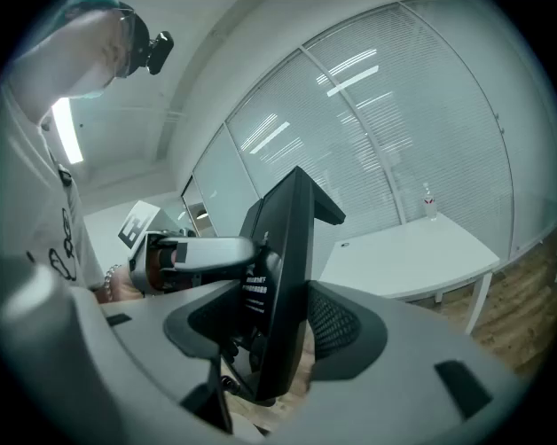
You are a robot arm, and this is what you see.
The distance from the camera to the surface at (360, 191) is 86 cm.
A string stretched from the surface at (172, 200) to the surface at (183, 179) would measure 59 cm.
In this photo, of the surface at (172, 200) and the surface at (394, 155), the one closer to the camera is the surface at (394, 155).
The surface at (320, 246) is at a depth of 117 cm.
